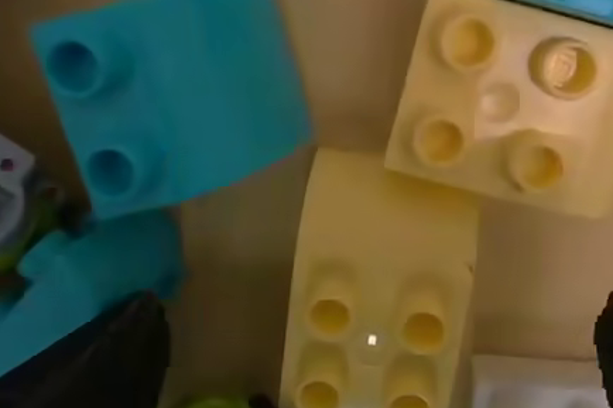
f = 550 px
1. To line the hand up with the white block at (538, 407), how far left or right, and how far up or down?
Right: 33 mm, down: 28 mm
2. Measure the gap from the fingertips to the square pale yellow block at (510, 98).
45 mm
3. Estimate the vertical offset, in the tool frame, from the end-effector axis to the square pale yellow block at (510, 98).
Up: 37 mm
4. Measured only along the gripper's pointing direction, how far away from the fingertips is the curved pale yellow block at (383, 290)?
7 mm
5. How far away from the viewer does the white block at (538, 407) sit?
111 mm
